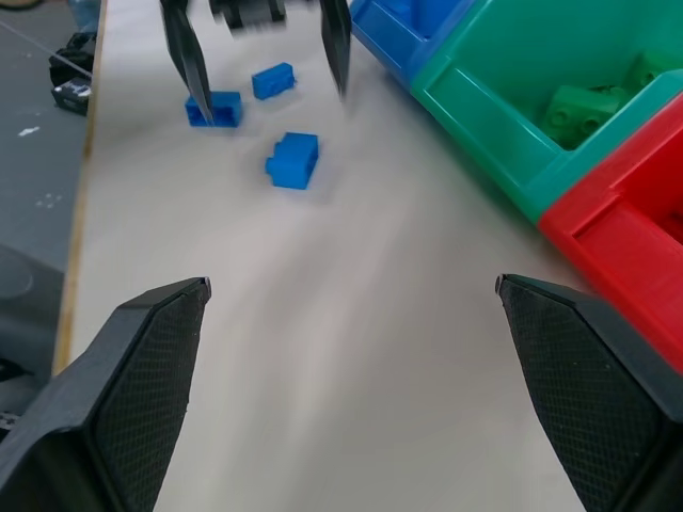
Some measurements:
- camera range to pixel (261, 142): 266 millimetres
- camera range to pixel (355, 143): 263 millimetres
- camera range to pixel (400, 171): 242 millimetres
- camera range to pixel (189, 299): 88 millimetres
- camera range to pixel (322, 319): 177 millimetres
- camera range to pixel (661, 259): 142 millimetres
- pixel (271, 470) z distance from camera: 137 millimetres
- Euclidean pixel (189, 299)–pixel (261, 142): 196 millimetres
